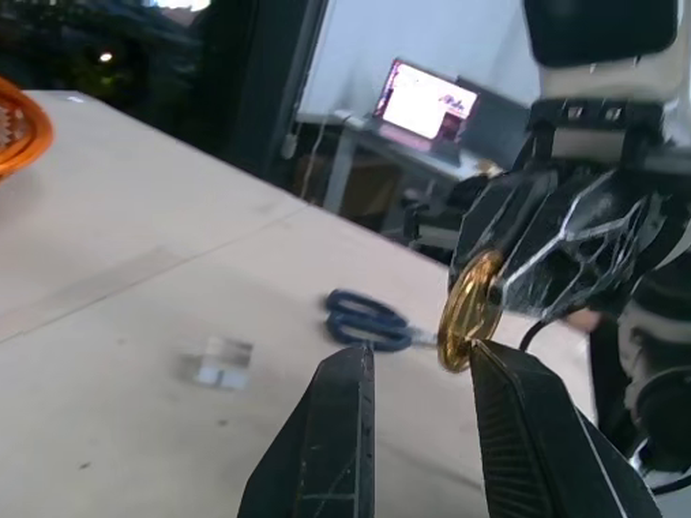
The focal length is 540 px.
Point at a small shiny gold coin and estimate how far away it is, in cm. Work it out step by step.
Location: (470, 319)
Opposite edges: (449, 369), (496, 253)
Size in the image = √((496 − 449)² + (369 − 253)²) = 125 px
Actual size ≈ 2.5 cm
Depth = focal length × actual size / size in the image = 540 × 2.5 / 125 = 10.8 cm
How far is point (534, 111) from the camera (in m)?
0.162
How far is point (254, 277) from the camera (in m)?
0.473
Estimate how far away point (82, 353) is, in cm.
31.7
